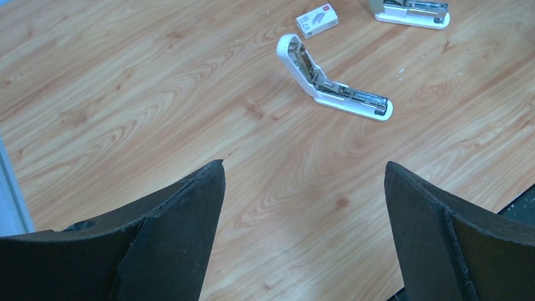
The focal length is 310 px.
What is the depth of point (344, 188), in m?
0.389
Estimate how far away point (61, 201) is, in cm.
41.2
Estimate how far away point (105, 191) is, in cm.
41.1
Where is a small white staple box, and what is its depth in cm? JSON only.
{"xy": [319, 19], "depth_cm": 44.6}
